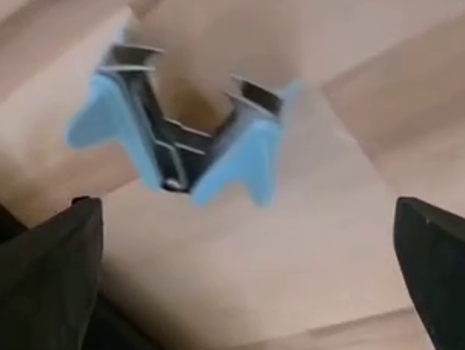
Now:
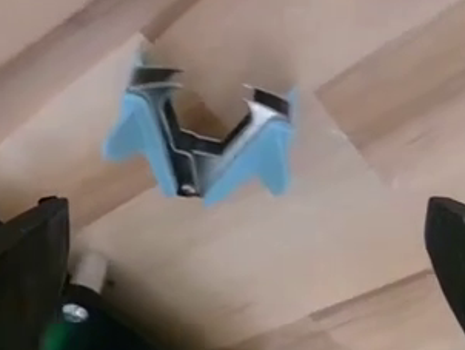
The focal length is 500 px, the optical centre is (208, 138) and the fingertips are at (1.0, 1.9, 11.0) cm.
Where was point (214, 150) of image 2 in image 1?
[201, 145]
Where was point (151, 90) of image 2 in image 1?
[125, 73]
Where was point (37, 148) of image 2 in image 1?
[24, 124]
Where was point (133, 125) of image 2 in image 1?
[103, 110]
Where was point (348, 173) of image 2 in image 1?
[356, 183]
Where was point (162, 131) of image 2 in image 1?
[138, 120]
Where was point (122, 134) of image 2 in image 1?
[90, 119]
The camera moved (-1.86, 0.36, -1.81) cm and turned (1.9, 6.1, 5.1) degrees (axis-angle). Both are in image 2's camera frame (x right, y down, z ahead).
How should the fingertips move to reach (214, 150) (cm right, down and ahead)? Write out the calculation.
Same point in image 1: (201, 145)
Lens distortion: small
Without the rotation = (201, 145) rotated by (-1.9, -6.1, -5.1) degrees = (149, 165)
Disparity in x = 149 - 214 = -65 px
Pixels from centre = 149 - 208 = -59 px
Depth = (focal length * move right - pixels from centre * move ahead) / disparity = (500 * (-1.86) - (-59) * (-1.81)) / (-65) = (-930 - 106.79) / (-65) = -1036.79 / (-65) = 16.0 cm
Right of the camera = (x - centre x) * depth / focal length = (214 - 208) * 16.0 / 500 = 0.2 cm
Down from the camera = (y - centre y) * depth / focal length = (150 - 138) * 16.0 / 500 = 0.4 cm
Offset = (right, down, depth) - fingertips = (0.2, 0.4, 16.0) - (1.0, 1.9, 11.0) = (-0.8, -1.5, 5.0) cm
Is that point where the fingertips would close? no
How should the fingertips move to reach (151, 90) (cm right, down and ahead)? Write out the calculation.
Same point in image 1: (125, 73)
Lens distortion: small
Without the rotation = (125, 73) rotated by (-1.9, -6.1, -5.1) degrees = (65, 99)
Disparity in x = 65 - 151 = -86 px
Pixels from centre = 65 - 208 = -143 px
Depth = (focal length * move right - pixels from centre * move ahead) / disparity = (500 * (-1.86) - (-143) * (-1.81)) / (-86) = (-930 - 258.83) / (-86) = -1188.83 / (-86) = 13.8 cm
Right of the camera = (x - centre x) * depth / focal length = (151 - 208) * 13.8 / 500 = -1.6 cm
Down from the camera = (y - centre y) * depth / focal length = (90 - 138) * 13.8 / 500 = -1.3 cm
Offset = (right, down, depth) - fingertips = (-1.6, -1.3, 13.8) - (1.0, 1.9, 11.0) = (-2.6, -3.2, 2.8) cm
Is that point where the fingertips would close? no
